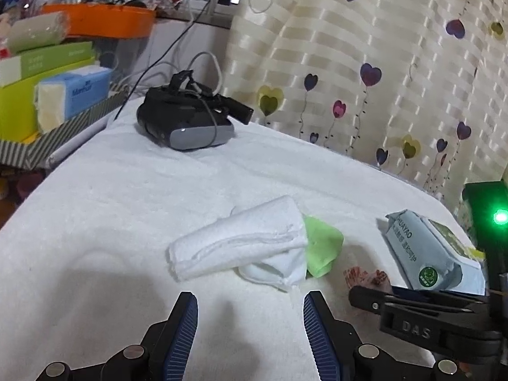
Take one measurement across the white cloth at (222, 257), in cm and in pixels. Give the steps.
Physical size ≈ 10.2 cm
Edge pixels: (173, 272), (306, 233)
Size in pixels = √((306 - 173)² + (272 - 233)²) = 139 px
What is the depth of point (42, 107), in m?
0.287
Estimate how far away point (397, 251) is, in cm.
31.9
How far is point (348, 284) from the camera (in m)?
0.242
